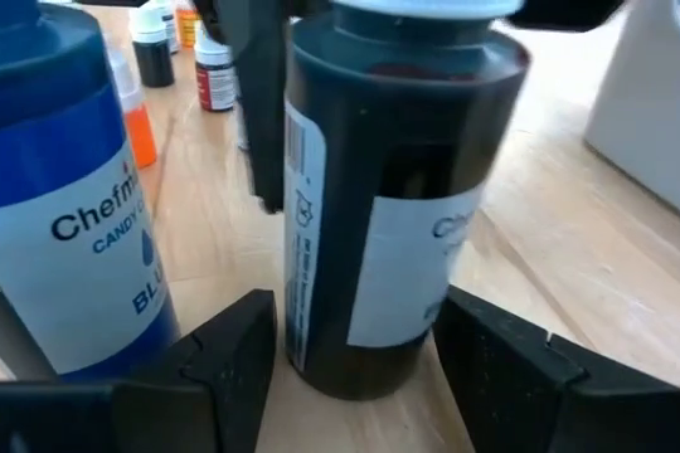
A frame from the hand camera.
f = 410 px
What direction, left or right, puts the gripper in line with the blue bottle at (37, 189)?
Going by the photo, left.
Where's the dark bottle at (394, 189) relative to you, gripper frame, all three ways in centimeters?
You'd move 0 cm to the right, 4 cm up and 4 cm back.
